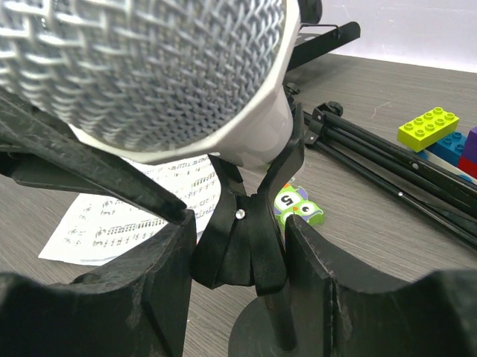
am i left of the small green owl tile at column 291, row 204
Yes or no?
yes
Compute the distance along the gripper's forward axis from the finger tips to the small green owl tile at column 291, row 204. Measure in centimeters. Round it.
15 centimeters
